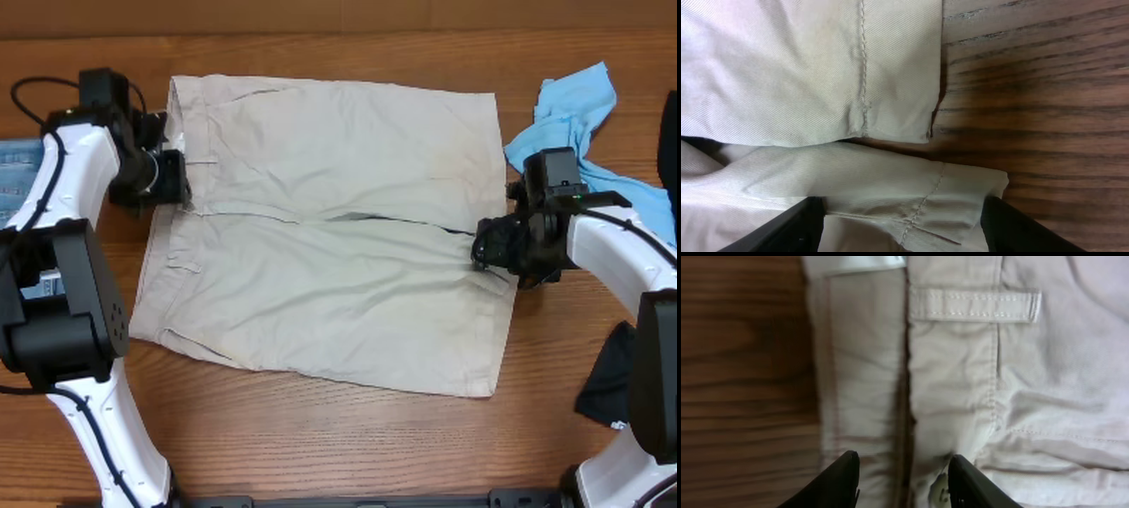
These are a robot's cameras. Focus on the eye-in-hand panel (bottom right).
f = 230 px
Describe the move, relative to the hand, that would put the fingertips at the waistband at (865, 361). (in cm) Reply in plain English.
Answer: The arm brings its fingertips to the waistband at (865, 361) by translating the gripper 1.9 cm to the left, 3.3 cm up and 3.2 cm forward.
